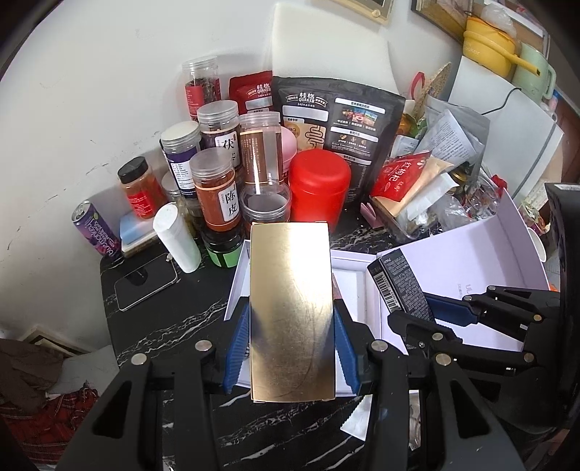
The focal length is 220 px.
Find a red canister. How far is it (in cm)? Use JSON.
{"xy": [319, 185], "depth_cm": 31.6}
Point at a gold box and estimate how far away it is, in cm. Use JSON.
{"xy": [291, 308], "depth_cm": 10.9}
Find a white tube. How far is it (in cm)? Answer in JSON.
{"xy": [176, 237], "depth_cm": 30.1}
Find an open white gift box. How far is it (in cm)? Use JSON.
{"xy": [348, 279], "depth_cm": 38.2}
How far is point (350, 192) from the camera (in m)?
0.431
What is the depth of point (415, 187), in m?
0.369
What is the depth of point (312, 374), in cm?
10.0
